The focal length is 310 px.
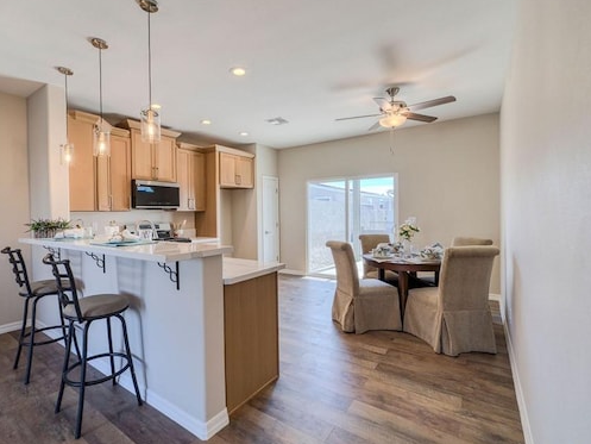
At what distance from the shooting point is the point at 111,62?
262cm

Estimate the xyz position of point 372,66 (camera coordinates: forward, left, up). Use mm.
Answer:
(2987, -715, 1482)

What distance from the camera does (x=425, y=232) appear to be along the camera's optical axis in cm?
524

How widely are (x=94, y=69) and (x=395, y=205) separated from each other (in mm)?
4673

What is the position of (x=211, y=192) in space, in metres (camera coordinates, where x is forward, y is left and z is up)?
(5.42, 1.55, 0.54)

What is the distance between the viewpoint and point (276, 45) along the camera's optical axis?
99.7 inches

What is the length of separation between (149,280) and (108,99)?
8.88 ft

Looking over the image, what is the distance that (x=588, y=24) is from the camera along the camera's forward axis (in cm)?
98

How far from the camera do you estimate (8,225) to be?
314 cm

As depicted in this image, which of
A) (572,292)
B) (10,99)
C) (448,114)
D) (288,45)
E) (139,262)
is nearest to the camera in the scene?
(572,292)

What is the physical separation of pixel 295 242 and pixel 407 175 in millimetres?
2509

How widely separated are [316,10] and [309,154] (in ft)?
13.8

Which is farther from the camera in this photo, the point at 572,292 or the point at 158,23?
the point at 158,23

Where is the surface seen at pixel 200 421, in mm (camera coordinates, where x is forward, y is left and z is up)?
(1788, 572, -1185)

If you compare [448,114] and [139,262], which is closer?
[139,262]

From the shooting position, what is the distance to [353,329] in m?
3.43

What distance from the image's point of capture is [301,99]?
3.76m

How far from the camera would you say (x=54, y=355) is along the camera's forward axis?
266cm

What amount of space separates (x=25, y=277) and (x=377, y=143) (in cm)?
525

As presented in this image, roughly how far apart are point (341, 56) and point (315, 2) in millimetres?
780

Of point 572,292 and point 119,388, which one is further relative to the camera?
point 119,388

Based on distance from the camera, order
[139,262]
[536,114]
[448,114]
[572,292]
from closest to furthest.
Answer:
[572,292] → [536,114] → [139,262] → [448,114]

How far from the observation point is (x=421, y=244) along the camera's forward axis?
5265 millimetres
